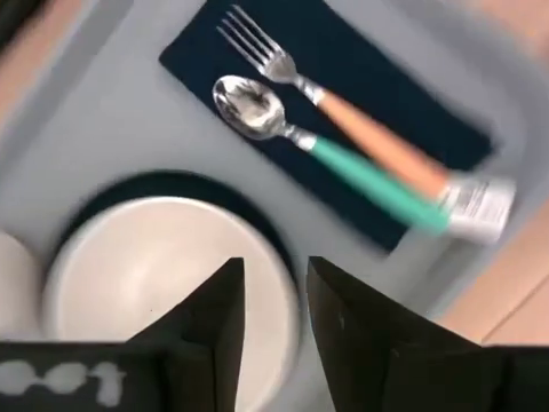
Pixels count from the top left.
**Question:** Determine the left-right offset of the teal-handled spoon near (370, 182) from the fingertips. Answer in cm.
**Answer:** right: 8.2 cm

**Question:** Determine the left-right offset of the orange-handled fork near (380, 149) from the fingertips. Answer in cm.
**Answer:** right: 8.9 cm

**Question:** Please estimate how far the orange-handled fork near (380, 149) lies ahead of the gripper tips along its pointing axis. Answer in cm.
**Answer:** 17.9 cm

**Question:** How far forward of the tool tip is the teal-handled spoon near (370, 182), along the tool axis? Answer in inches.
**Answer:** 6.7 in

